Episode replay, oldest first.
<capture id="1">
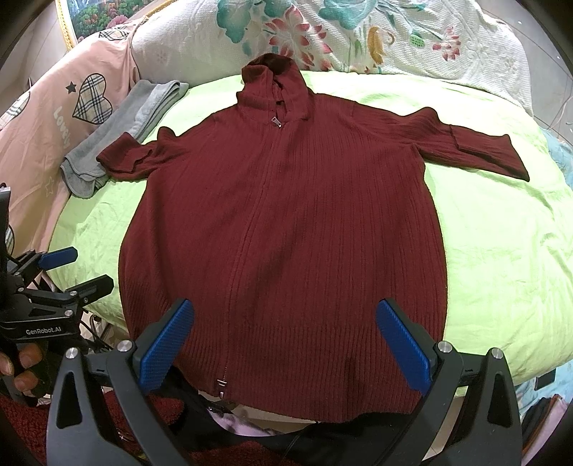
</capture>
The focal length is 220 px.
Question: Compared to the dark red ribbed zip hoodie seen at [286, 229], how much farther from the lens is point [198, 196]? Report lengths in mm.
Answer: Along the optical axis, point [198, 196] is offset behind the dark red ribbed zip hoodie seen at [286, 229] by 63 millimetres.

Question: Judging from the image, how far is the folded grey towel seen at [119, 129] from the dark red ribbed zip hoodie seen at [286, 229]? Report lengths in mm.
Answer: Straight-line distance, the folded grey towel seen at [119, 129] to the dark red ribbed zip hoodie seen at [286, 229]: 682 millimetres.

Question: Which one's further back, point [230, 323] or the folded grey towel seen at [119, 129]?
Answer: Of point [230, 323] and the folded grey towel seen at [119, 129], the more distant from the viewpoint is the folded grey towel seen at [119, 129].

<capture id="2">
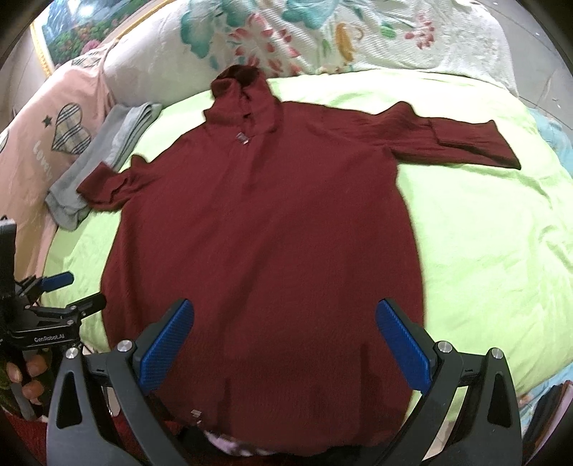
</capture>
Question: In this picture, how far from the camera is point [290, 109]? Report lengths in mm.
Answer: The image puts point [290, 109] at a depth of 387 millimetres.

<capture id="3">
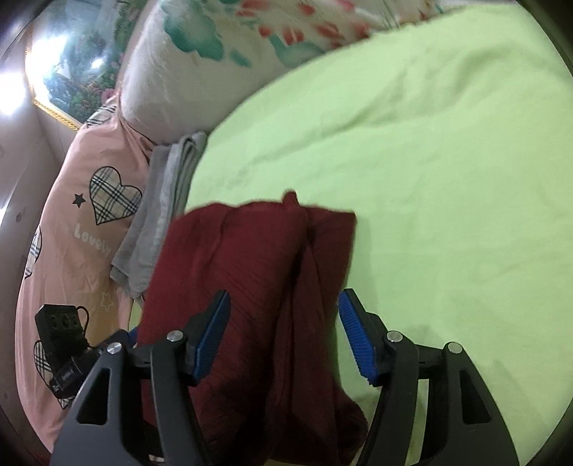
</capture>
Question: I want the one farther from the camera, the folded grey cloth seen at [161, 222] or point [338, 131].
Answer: In this photo, of the folded grey cloth seen at [161, 222] and point [338, 131], the more distant one is the folded grey cloth seen at [161, 222].

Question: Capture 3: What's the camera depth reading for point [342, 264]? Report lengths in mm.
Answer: The camera's distance to point [342, 264] comes out to 167 millimetres.

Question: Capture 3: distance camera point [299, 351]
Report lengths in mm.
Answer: The distance between the lens and point [299, 351] is 135 millimetres.

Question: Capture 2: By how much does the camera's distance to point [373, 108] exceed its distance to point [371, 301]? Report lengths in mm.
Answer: Along the depth axis, point [373, 108] lies beyond point [371, 301] by 193 millimetres.

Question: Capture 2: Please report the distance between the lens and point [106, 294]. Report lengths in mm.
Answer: In camera coordinates, point [106, 294] has a depth of 200 millimetres.

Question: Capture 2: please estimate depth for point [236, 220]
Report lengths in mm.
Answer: Point [236, 220] sits 236 millimetres from the camera.

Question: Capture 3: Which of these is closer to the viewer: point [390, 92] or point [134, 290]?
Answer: Weighing point [390, 92] against point [134, 290] for camera distance, the nearer is point [390, 92].

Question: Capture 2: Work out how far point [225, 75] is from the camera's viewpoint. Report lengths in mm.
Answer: In camera coordinates, point [225, 75] has a depth of 466 millimetres.

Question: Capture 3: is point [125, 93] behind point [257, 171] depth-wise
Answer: Yes

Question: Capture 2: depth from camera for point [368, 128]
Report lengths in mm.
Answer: The z-distance from the camera to point [368, 128] is 292 millimetres.

